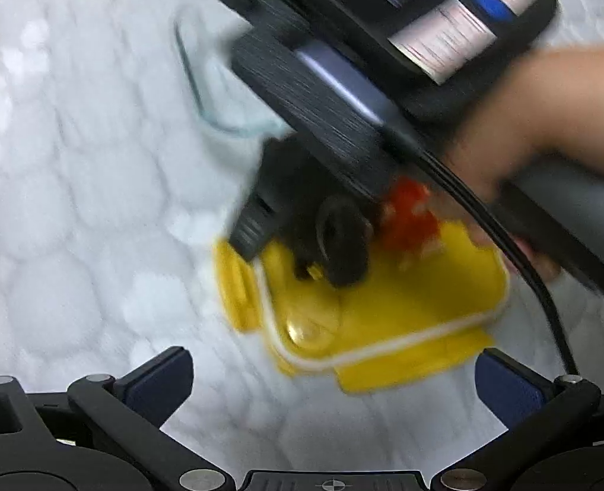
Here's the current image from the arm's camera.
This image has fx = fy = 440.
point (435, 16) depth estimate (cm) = 11.3
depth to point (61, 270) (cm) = 29.9
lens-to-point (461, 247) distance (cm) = 33.7
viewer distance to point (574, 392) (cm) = 8.1
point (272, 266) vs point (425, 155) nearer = point (425, 155)
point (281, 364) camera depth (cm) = 30.0
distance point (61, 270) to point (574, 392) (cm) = 32.5
